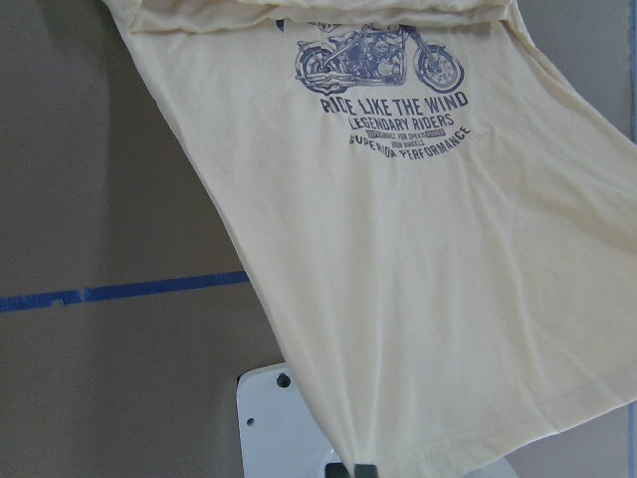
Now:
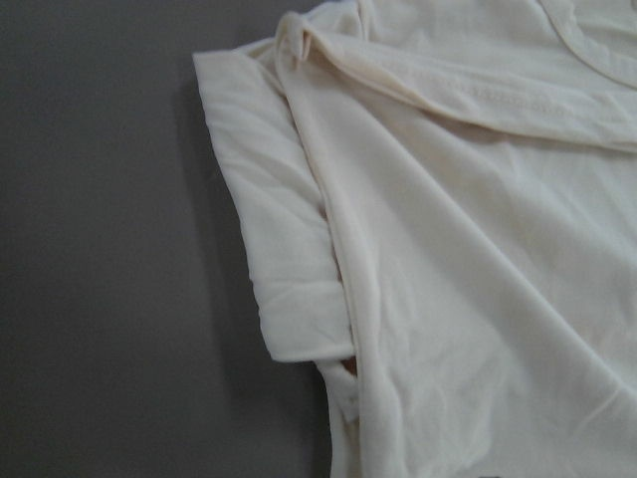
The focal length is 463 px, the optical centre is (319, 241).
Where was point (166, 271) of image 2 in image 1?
out of view
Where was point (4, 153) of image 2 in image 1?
out of view
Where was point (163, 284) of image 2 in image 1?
out of view
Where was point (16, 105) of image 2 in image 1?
out of view
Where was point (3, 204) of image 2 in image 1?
out of view
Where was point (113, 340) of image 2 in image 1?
out of view
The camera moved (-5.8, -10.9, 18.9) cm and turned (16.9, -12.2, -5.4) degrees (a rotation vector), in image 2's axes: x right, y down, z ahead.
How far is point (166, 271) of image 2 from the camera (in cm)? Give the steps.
Match in image 1: out of view, so can't triangulate
Depth ≈ 20.4 cm
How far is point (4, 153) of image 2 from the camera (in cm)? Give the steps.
Match in image 1: out of view, so can't triangulate
Depth ≈ 19.7 cm
